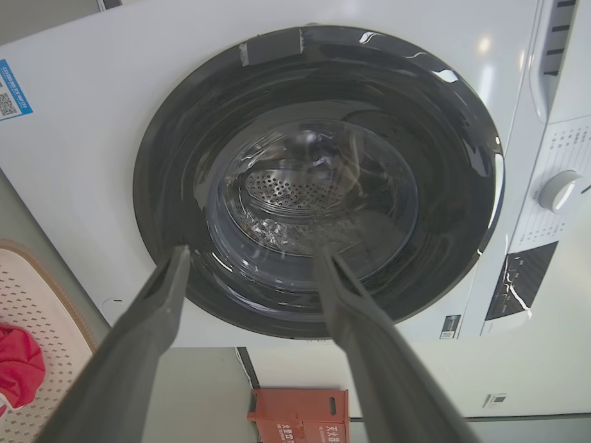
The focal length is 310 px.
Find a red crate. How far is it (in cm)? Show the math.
Pixel: (299, 414)
Opposite edges: (248, 418), (348, 418)
Apparent size = 348 - 248 = 100 px
Actual size ~ 46.7 cm
Depth = focal length * actual size / apparent size = 310 * 46.7 / 100 = 144.8 cm
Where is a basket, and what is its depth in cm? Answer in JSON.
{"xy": [39, 289], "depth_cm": 42.0}
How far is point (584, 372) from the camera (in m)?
0.947
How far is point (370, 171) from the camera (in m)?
0.433
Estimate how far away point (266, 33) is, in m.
0.318
